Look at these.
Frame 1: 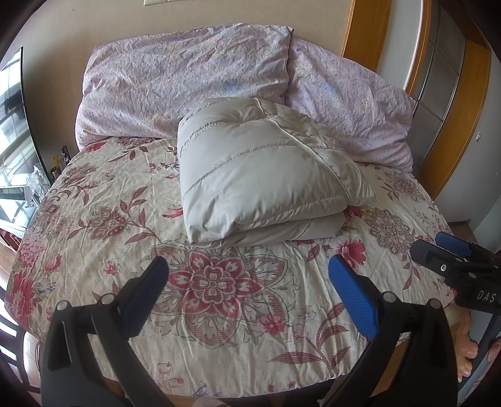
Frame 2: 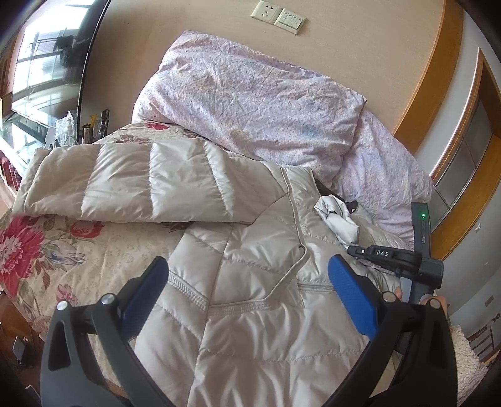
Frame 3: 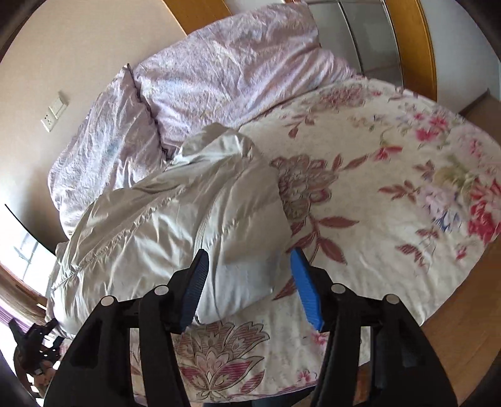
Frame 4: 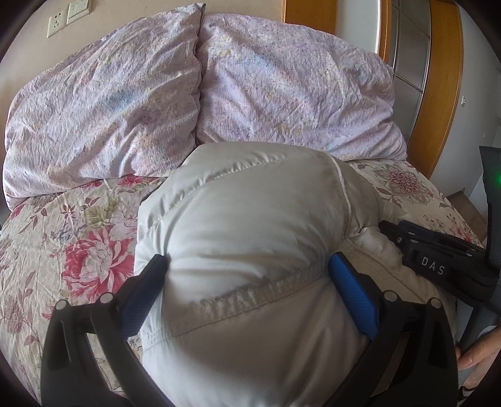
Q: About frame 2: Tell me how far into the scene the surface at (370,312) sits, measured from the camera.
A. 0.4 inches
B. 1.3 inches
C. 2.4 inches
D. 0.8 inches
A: C
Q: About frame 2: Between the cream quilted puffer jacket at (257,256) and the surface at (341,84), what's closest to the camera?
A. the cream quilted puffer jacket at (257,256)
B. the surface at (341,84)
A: A
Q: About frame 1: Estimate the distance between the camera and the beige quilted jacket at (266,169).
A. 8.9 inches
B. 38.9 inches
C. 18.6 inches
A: A
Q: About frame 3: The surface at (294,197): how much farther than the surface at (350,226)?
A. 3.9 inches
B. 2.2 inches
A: B
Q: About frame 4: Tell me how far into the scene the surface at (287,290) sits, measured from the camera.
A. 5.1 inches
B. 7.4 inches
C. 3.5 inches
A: C
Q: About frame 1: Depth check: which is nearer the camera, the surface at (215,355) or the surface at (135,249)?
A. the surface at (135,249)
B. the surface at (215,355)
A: B
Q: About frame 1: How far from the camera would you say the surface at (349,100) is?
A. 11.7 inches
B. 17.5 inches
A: B
